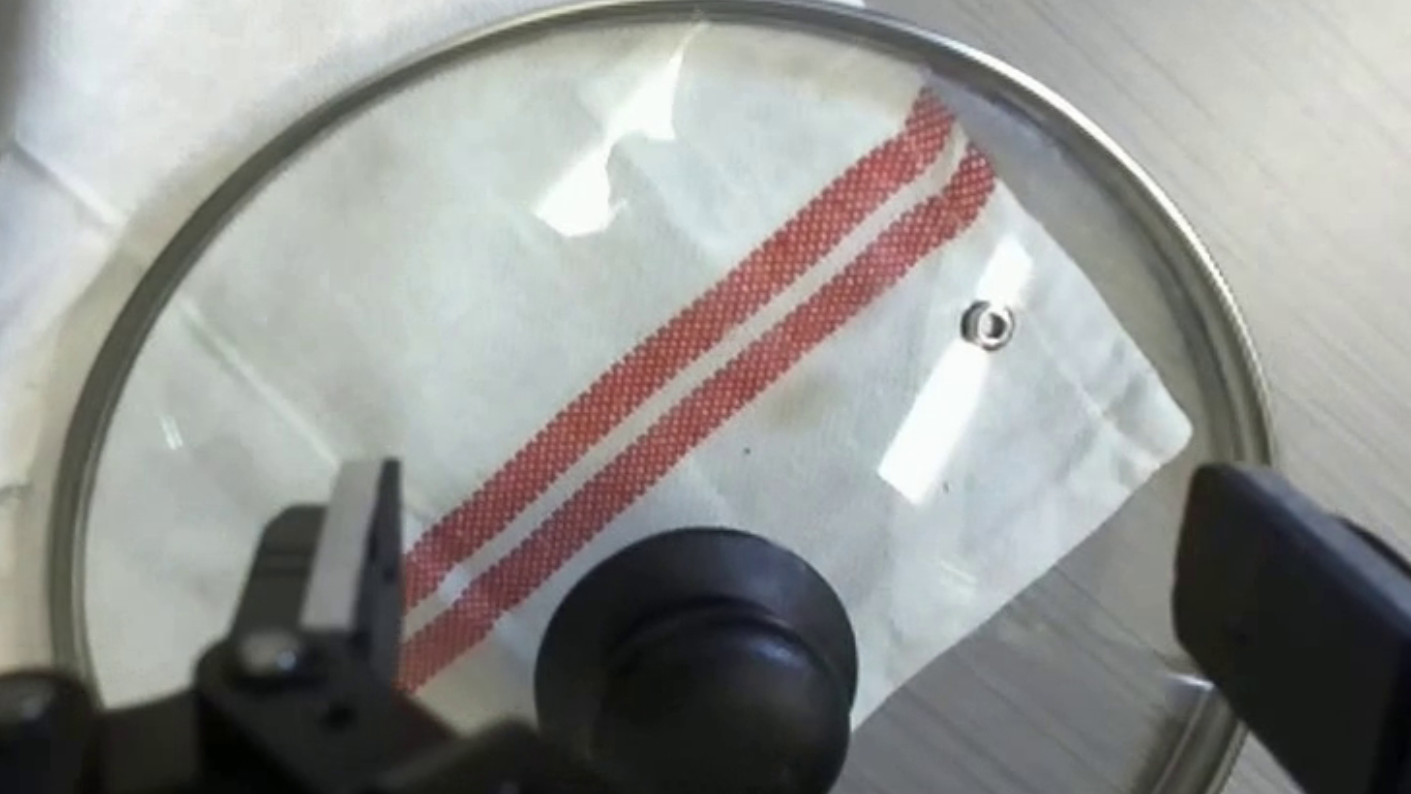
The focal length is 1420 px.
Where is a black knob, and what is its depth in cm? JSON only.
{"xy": [699, 649], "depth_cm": 25.1}
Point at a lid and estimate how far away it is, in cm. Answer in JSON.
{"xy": [699, 262], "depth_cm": 27.8}
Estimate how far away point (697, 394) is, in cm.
28.6
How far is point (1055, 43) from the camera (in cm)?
27.1
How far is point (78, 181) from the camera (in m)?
0.272
